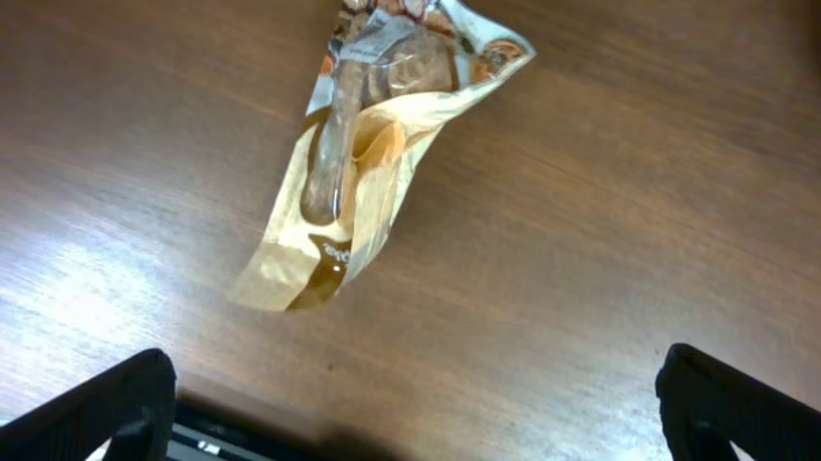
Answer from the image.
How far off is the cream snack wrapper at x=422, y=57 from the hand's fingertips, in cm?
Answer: 17.2 cm
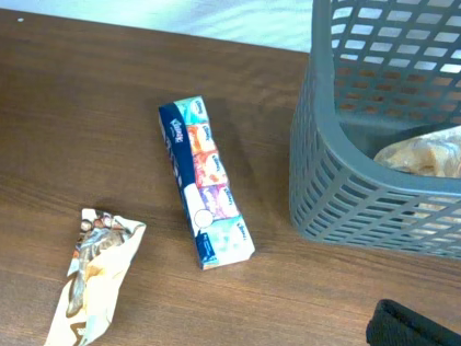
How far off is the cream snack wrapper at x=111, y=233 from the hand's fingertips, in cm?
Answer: 39.9 cm
